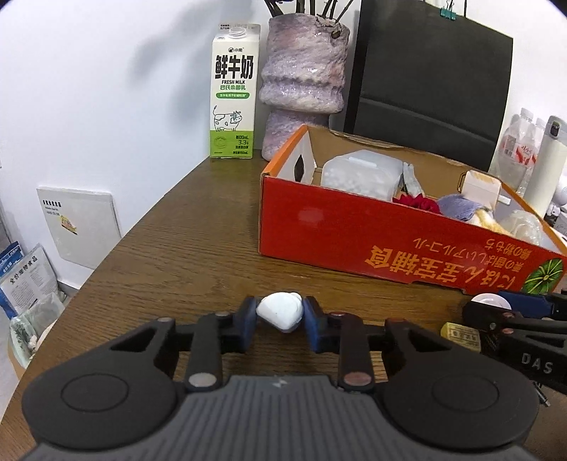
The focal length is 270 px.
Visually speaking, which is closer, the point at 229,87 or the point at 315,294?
the point at 315,294

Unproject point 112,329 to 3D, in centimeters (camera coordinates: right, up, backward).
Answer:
(-11.4, -6.2, -14.4)

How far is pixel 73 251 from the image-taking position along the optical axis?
2.559 feet

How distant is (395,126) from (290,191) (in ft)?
0.895

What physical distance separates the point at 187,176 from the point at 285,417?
35.7 cm

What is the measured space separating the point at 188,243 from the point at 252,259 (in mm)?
62

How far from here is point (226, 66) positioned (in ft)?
1.103

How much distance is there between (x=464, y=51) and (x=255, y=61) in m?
0.336

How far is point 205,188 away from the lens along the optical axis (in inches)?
12.80

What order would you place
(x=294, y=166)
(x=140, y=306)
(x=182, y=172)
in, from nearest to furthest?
(x=140, y=306) → (x=294, y=166) → (x=182, y=172)

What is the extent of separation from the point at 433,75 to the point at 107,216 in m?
0.848

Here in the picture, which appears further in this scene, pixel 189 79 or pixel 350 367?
pixel 189 79

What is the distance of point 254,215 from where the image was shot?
0.908 feet

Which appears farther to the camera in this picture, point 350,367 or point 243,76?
point 243,76

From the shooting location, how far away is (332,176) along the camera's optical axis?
232 millimetres

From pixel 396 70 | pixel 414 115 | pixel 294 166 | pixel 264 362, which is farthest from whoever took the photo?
pixel 414 115

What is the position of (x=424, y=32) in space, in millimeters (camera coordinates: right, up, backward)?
(215, 309, -264)

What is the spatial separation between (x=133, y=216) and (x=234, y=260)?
1.911 ft

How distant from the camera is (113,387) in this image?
48 mm

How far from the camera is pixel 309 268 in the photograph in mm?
215

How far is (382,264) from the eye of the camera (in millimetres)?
197

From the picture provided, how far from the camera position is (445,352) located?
6.3 cm

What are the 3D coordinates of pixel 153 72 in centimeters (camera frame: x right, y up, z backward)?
(-27.4, 35.1, -43.6)
